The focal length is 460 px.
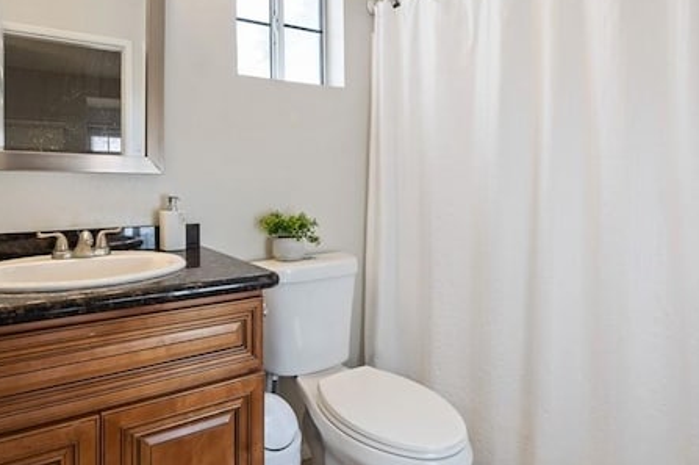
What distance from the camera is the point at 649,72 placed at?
1.27 m

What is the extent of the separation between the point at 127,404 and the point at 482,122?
4.56 feet

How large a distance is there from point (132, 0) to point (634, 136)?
4.99ft

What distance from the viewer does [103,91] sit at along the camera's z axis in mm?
1353

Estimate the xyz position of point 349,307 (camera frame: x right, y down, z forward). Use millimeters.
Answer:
(-9, 276, 1741)

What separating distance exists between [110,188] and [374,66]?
1.23 metres

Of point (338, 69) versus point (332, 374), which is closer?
point (332, 374)

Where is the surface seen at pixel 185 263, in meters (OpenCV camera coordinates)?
(-0.45, 0.08, 1.21)

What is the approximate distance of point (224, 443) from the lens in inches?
43.0

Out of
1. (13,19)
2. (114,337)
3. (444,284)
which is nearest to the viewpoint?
(114,337)

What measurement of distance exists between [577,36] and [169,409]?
1471mm

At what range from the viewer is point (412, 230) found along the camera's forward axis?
194cm

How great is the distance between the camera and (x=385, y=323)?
203 centimetres

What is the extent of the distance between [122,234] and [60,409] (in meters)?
0.66

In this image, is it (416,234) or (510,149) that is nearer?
(510,149)

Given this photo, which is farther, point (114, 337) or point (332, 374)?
point (332, 374)

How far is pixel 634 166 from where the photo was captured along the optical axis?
130 cm

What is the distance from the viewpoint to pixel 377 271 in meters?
2.04

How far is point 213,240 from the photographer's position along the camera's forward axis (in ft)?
5.32

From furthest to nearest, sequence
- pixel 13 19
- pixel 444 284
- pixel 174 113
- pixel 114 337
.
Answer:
1. pixel 444 284
2. pixel 174 113
3. pixel 13 19
4. pixel 114 337

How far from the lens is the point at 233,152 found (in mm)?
1647

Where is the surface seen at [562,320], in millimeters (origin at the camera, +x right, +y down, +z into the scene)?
(620, 256, 1476)

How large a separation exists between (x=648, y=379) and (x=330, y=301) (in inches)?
36.0
